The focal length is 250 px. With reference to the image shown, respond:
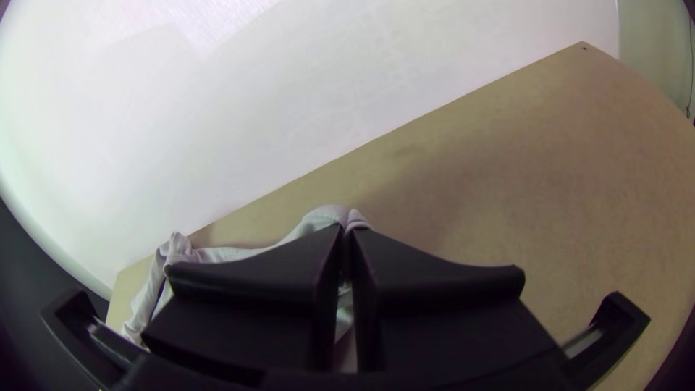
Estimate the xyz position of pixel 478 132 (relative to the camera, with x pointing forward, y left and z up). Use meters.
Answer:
(0.202, -0.119, 0.030)

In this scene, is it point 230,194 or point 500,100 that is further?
point 230,194

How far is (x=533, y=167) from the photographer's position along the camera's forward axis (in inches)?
5.88

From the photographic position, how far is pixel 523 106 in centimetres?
19.0

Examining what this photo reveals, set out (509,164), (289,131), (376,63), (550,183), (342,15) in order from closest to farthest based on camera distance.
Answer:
(550,183), (509,164), (342,15), (376,63), (289,131)

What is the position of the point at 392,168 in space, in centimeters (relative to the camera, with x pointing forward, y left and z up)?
(22.8, -4.3, -0.3)

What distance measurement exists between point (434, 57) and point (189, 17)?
0.870 feet

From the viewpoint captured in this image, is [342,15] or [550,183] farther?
[342,15]

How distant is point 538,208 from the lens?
0.130 metres

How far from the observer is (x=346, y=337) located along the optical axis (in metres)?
0.132

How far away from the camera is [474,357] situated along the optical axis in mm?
26

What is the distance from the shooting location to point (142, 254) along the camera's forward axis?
42.1 cm

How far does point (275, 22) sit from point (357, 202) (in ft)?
0.622

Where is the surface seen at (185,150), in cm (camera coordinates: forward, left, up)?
(28.1, 21.3, 1.9)

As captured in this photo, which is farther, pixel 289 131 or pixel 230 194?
pixel 230 194

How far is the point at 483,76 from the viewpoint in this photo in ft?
0.807

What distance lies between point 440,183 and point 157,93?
32.3 centimetres

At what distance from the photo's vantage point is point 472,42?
22.7cm

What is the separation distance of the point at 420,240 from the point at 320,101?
17.4 centimetres

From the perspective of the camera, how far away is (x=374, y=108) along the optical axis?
0.267 metres

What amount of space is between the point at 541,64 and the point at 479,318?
30.8 cm

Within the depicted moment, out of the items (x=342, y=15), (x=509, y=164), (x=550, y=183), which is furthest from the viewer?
(x=342, y=15)

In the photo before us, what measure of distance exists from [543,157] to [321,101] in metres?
0.220
